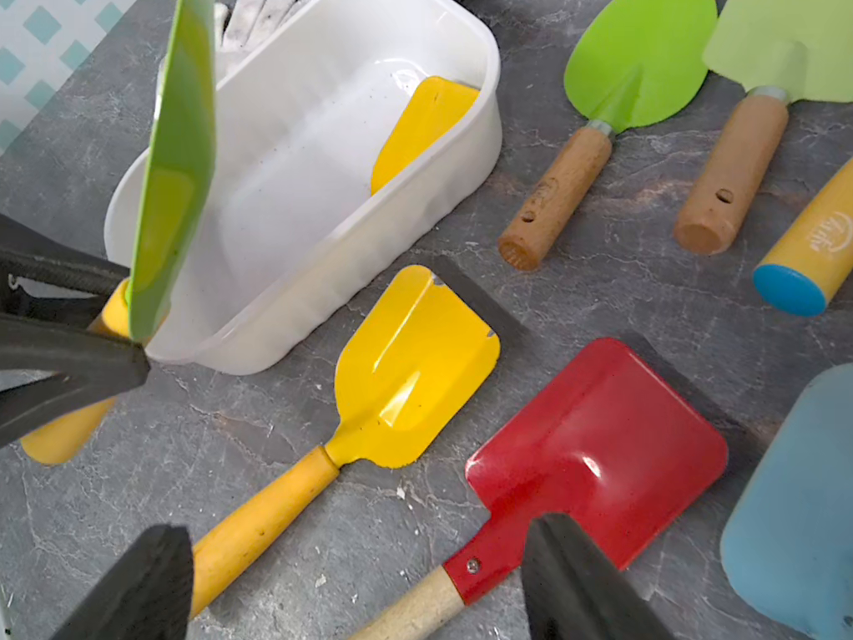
(1) Looking at a see-through print of this image from behind, is the yellow shovel blade located at (443,100) to the left or right of the bright green blade located at (632,76)?
a) left b) right
Solution: b)
(2) If a plate must go to the left of both the yellow shovel blade located at (443,100) and the bright green blade located at (632,76) in the image, which one must it go beside, the bright green blade located at (632,76) or the yellow shovel blade located at (443,100)?
a) the yellow shovel blade b) the bright green blade
Solution: a)
